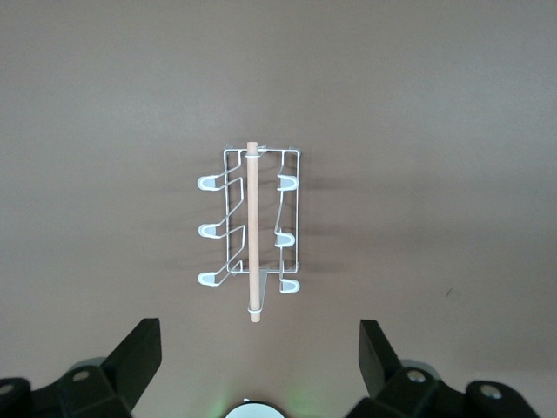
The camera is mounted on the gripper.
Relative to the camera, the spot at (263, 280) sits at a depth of 62.2 cm.
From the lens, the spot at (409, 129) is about 58.4 cm away.
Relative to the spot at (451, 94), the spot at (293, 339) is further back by 10.5 cm.
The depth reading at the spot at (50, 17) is 56.2 cm.
